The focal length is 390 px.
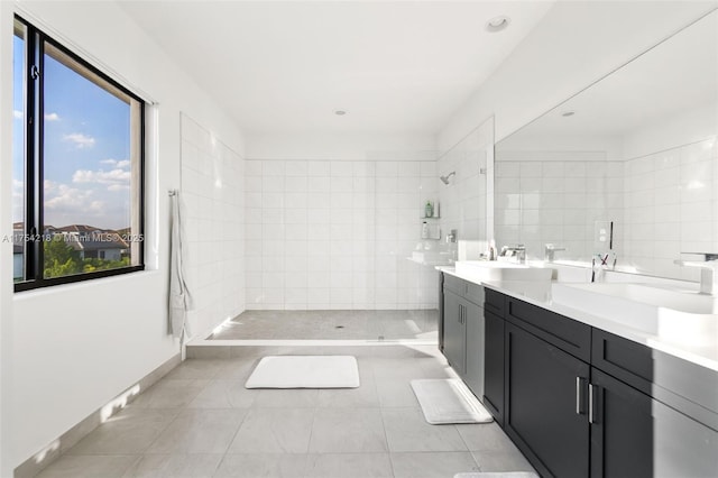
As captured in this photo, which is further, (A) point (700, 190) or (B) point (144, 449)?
(B) point (144, 449)

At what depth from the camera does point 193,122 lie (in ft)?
12.2

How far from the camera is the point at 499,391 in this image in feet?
7.39

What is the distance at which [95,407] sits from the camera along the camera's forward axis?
2.30 metres

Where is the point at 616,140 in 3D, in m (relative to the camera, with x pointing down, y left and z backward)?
(-0.50, -1.31, -2.00)

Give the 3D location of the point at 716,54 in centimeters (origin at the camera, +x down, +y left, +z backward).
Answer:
(-68, -131, -144)

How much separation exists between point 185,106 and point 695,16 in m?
3.52

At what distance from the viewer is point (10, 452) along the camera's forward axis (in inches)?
46.1

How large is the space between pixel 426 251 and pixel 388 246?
1.27 feet

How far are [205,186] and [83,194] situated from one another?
1.69m

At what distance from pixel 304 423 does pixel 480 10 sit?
9.33 ft

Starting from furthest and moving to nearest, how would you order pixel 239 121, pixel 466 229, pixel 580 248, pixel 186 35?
pixel 239 121, pixel 466 229, pixel 186 35, pixel 580 248

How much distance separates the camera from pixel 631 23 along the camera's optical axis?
73.9 inches

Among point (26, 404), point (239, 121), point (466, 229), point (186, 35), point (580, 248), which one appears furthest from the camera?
point (239, 121)

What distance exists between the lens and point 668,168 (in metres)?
1.69

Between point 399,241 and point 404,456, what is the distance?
222 centimetres

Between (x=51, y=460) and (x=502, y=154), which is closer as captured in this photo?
(x=51, y=460)

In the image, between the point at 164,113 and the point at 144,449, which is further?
the point at 164,113

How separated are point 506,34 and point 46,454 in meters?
3.72

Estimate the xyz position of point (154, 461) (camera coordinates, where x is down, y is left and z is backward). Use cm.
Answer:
(114, 104, -200)

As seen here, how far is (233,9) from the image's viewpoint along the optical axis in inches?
100

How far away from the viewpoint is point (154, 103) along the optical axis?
9.98ft

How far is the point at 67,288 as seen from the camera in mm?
2064
